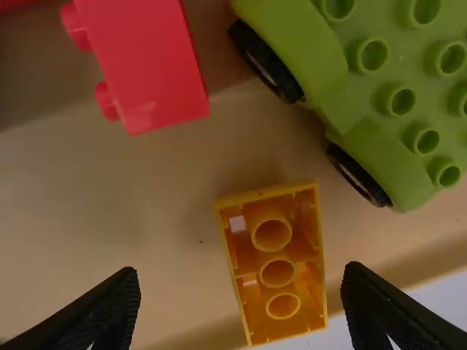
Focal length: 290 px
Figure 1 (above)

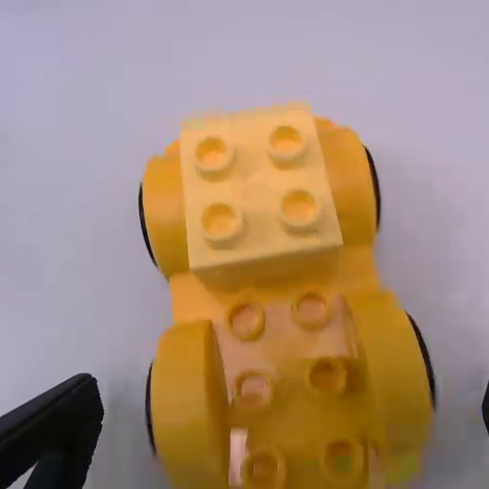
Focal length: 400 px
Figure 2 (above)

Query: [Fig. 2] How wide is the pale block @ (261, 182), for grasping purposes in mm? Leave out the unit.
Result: 32
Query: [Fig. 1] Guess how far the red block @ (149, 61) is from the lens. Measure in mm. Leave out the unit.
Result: 59
